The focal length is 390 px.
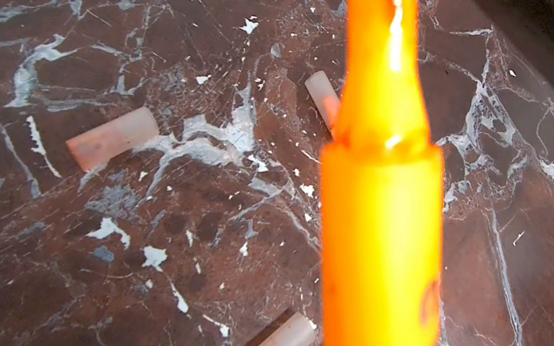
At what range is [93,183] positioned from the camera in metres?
0.217

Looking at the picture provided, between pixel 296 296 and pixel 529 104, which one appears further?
pixel 529 104

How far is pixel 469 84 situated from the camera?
0.299 m

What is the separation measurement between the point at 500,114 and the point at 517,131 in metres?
0.021

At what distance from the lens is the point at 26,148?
0.216m

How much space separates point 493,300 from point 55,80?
11.03 inches

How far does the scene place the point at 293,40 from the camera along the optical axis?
0.885 feet

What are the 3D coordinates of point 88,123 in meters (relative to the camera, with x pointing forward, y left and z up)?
(0.225, 0.089, 0.025)

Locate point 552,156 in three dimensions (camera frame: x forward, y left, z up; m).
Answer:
(0.297, -0.242, 0.011)

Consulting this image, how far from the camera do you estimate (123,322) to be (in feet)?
0.665

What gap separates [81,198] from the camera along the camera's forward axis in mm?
214

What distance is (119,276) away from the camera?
0.208 meters

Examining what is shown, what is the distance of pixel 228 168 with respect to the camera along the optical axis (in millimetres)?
233

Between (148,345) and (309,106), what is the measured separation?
14.3cm

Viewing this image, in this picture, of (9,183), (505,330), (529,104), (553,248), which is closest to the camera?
(9,183)

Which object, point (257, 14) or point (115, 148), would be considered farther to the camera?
point (257, 14)

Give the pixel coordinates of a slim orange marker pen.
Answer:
[381,254]
